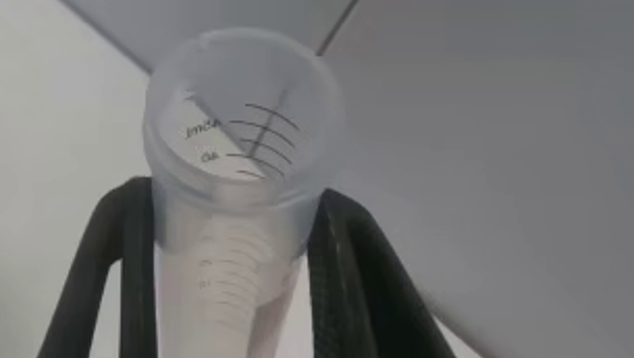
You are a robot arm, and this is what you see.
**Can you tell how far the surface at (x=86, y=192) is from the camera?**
around 0.391 meters

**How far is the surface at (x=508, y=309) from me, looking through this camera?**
around 0.408 meters

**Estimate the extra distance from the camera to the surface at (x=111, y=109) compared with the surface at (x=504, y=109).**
around 0.102 meters

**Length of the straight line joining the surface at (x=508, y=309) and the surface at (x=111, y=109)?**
around 0.267 meters

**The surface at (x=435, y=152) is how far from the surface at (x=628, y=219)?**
around 0.089 meters

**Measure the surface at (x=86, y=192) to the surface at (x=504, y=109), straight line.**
around 0.231 meters

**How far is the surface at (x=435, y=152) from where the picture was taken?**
around 0.361 meters

